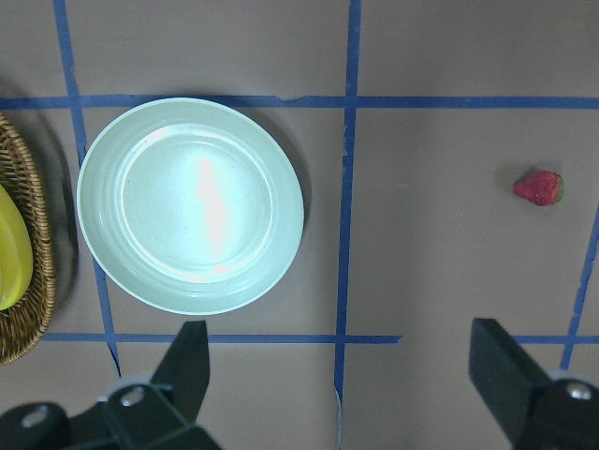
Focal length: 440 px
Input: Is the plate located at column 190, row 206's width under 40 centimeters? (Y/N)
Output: Y.
